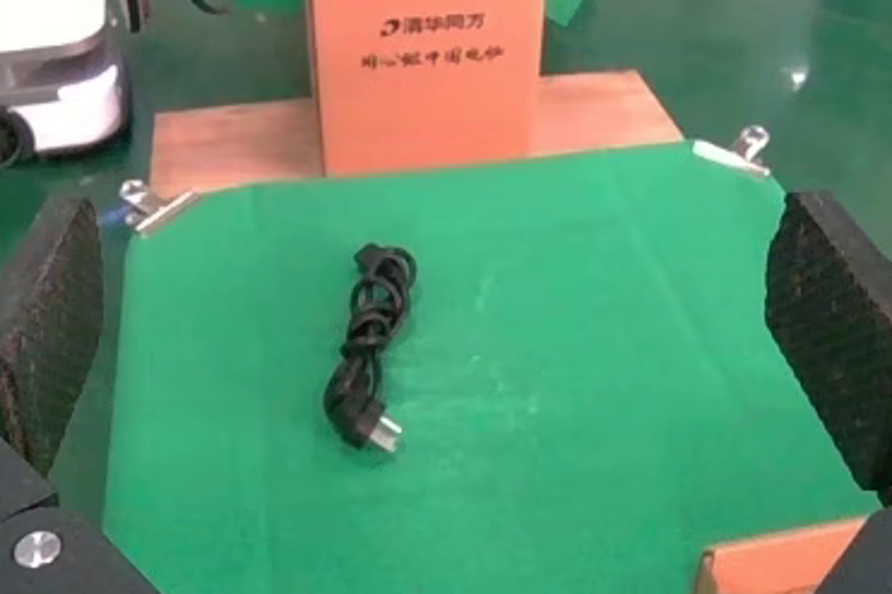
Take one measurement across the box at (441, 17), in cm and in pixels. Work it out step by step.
Real span ≈ 40.7 cm
Edges: (311, 24), (542, 13)
Span in pixels = √((542 − 311)² + (24 − 13)²) = 231 px
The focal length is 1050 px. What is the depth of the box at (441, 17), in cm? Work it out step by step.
Distance from the camera = focal length × real span / span in pixels = 1050 × 40.7 / 231 = 185.0 cm
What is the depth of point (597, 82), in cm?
249.9
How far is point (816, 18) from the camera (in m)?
2.847
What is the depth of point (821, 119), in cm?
243.8
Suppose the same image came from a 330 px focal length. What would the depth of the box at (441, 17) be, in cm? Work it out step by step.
Distance from the camera = focal length × real span / span in pixels = 330 × 40.7 / 231 = 58.1 cm
